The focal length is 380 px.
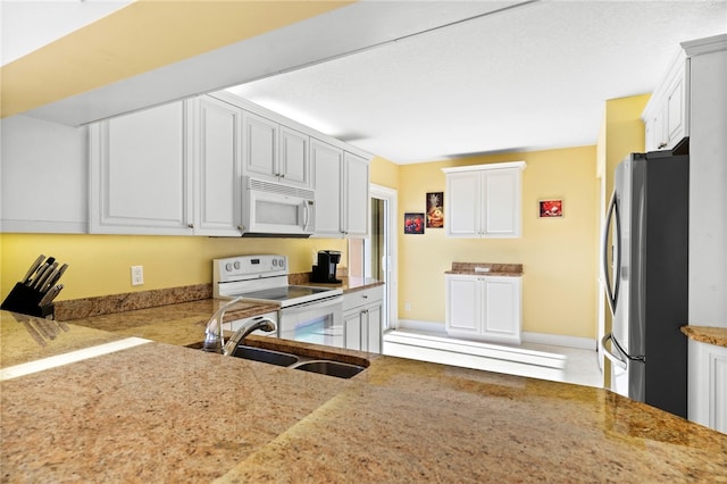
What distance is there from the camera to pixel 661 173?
1917 mm

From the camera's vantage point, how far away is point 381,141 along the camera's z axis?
4367 mm

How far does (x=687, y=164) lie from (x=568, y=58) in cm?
97

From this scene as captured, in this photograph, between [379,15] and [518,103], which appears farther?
[518,103]

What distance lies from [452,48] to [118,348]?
2257 mm

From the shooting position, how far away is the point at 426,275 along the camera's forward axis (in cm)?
559

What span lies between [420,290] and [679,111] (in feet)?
12.9

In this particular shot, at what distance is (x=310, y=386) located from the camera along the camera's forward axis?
754mm

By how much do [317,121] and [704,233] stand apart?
9.84ft

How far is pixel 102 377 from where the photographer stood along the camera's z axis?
0.82m

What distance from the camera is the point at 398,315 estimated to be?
571 centimetres

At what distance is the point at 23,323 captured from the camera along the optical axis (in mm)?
1319

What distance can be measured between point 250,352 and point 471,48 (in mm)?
2091

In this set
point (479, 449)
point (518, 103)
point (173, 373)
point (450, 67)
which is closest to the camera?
point (479, 449)

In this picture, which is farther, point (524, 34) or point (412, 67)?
point (412, 67)

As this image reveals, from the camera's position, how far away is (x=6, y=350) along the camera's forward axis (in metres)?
1.01

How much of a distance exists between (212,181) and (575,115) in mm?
3205

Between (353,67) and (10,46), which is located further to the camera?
(353,67)

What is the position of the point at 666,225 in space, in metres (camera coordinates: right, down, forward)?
(1.53, -0.08, 1.90)

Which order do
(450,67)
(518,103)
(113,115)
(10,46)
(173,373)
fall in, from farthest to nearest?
(518,103) → (450,67) → (113,115) → (10,46) → (173,373)

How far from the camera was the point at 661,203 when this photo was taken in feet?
6.26

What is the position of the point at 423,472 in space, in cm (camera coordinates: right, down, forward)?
(7, 28, 46)

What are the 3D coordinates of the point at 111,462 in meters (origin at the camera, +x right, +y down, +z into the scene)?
(-0.33, 0.29, 0.49)
